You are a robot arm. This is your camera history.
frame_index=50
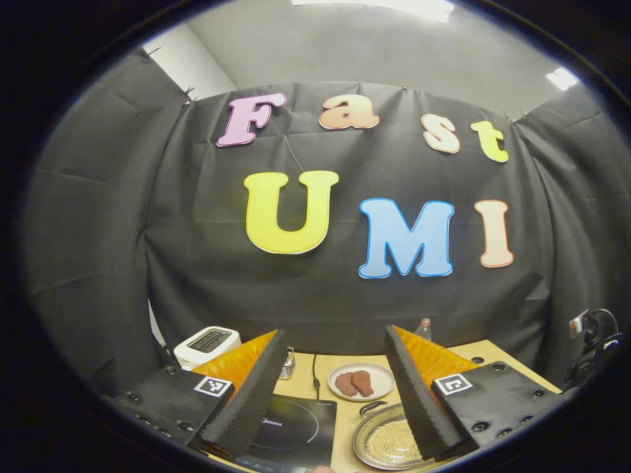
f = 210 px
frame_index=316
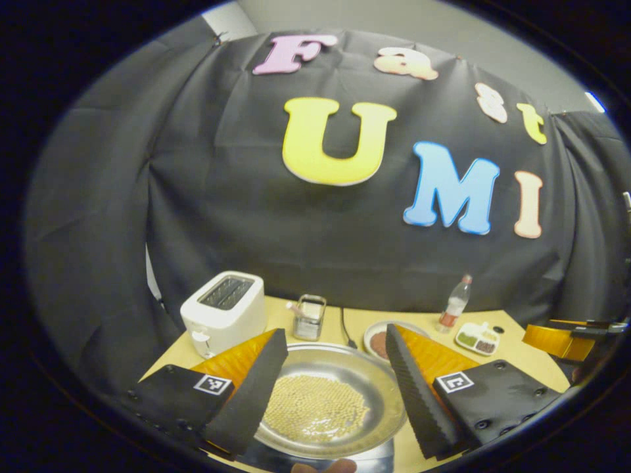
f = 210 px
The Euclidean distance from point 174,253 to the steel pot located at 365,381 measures 811 mm.
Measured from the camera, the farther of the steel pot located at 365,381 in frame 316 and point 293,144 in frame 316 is point 293,144 in frame 316.
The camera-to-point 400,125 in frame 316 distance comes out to 535 mm.
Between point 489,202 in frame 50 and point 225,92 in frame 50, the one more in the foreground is point 489,202 in frame 50.
